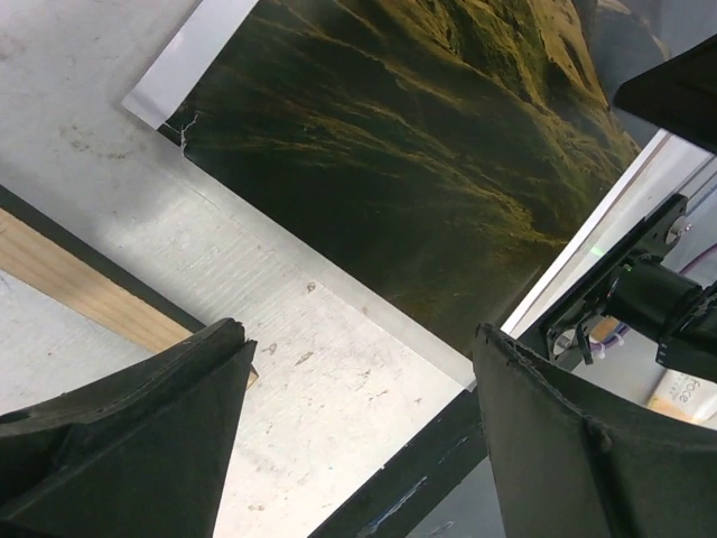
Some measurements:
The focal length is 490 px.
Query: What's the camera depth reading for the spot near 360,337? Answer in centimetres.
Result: 27.9 cm
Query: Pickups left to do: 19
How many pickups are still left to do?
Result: 19 pickups.
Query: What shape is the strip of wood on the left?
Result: It is long, straight and narrow.
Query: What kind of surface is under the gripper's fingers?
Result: A scuffed, whitish flat surface.
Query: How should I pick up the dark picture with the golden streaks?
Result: Gently, by its edges.
